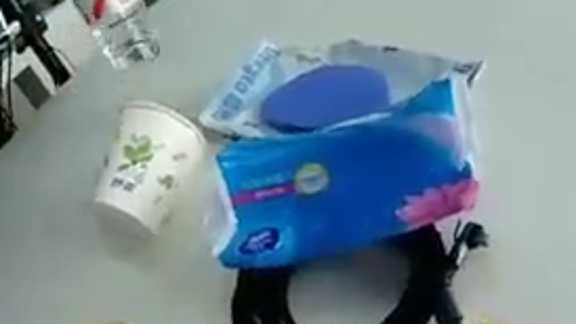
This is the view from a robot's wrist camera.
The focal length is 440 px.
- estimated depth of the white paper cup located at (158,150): 29.1 cm
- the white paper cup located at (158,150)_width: 5.9 cm
